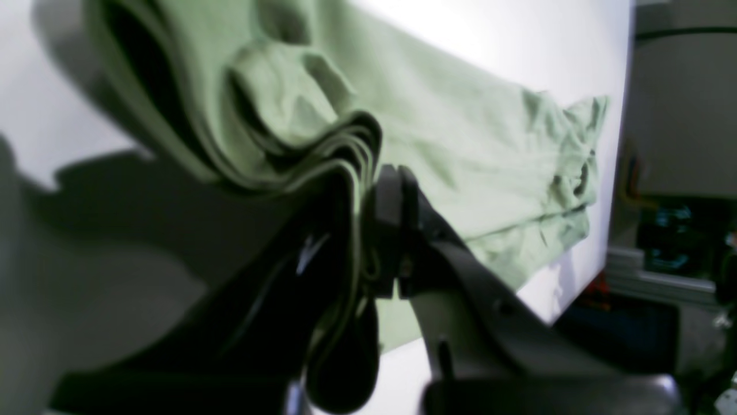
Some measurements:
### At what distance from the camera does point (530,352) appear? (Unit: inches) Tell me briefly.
Close to 2 in.

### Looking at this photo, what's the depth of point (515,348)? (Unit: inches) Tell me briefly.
Close to 2 in.

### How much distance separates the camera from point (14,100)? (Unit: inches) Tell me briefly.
About 3 in from the camera.

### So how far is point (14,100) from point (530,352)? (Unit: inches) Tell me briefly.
About 6 in apart.

